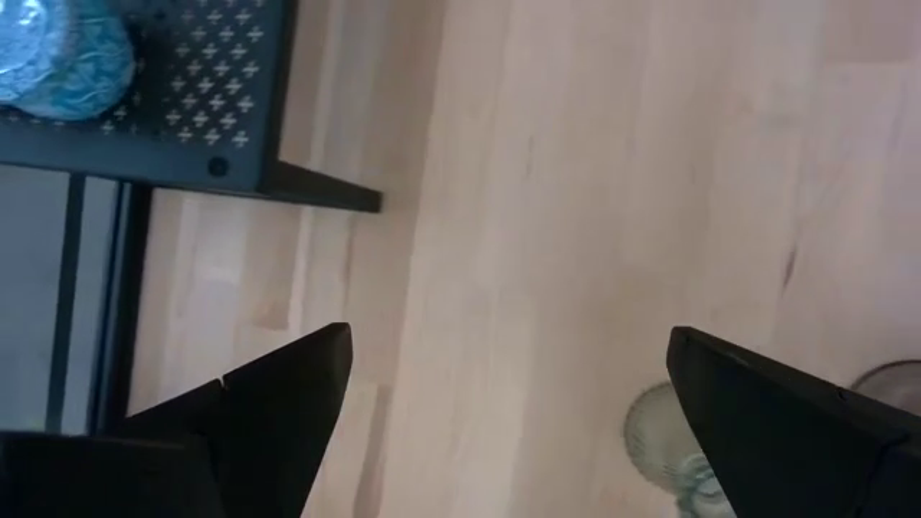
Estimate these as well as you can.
how much left or right till im lined up with the light blue holder @ (65, 45)
A rough figure will do. Reply in plain English.
The horizontal offset in the image from the tool tip to the light blue holder @ (65, 45) is 0.18 m left.
Would the light blue holder @ (65, 45) remain out ahead of the end effector after it moves 0.2 m forward? Yes or no?
No
